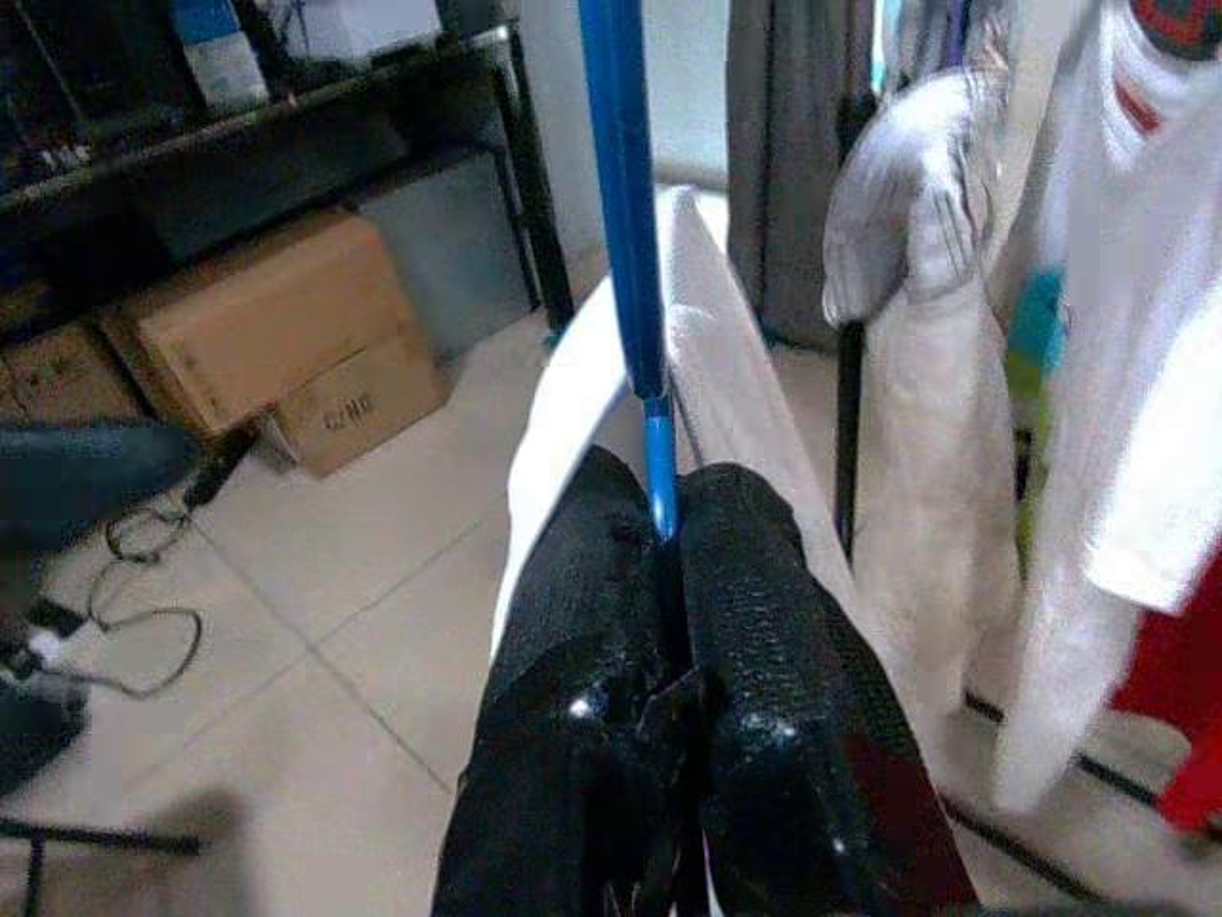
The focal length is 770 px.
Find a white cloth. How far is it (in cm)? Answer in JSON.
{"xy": [1131, 511], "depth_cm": 39.7}
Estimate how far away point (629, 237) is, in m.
0.07
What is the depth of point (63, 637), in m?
1.21
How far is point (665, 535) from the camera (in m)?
0.08
